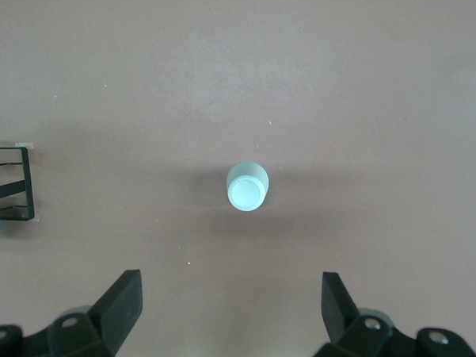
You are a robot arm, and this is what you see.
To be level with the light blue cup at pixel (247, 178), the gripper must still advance 29.8 cm.
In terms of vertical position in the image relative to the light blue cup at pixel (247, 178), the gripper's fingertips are further down.
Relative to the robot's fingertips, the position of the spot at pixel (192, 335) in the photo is lower.
